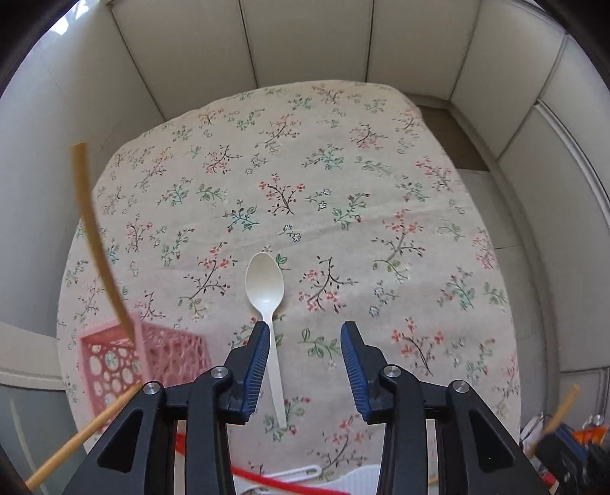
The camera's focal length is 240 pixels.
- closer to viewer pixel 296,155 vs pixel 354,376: pixel 354,376
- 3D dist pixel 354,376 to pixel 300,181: 22.7 centimetres
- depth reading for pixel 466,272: 21.1 centimetres
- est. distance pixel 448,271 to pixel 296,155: 22.6 centimetres
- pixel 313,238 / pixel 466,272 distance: 17.0 centimetres
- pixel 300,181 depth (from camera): 26.1 centimetres
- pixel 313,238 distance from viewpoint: 23.7 centimetres
